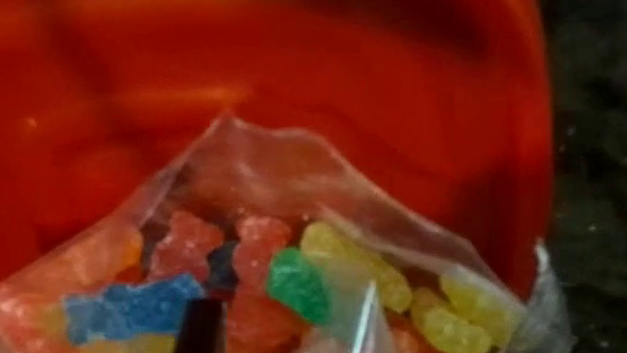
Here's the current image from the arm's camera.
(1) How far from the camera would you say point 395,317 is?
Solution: 181mm.
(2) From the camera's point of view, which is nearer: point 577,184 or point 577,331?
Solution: Point 577,184.
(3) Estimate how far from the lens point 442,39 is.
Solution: 152mm.
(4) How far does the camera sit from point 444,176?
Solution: 175mm.
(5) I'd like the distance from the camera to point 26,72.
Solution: 161mm.
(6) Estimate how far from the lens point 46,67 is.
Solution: 160mm.
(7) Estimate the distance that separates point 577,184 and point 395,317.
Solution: 50mm.
